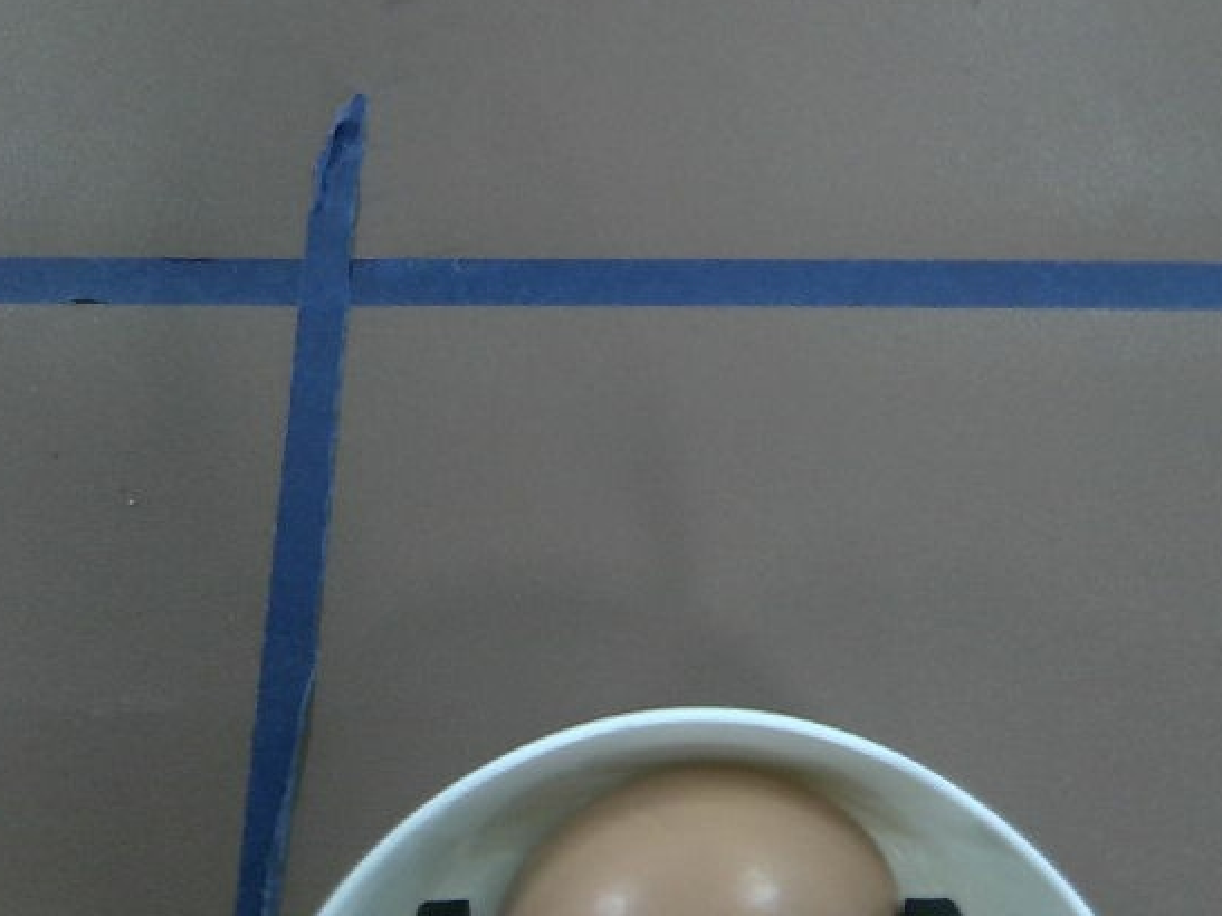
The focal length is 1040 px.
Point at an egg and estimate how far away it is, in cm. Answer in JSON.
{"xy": [724, 838], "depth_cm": 14.7}
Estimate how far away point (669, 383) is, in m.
0.202
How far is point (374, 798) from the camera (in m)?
0.182
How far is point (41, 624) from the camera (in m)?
0.191
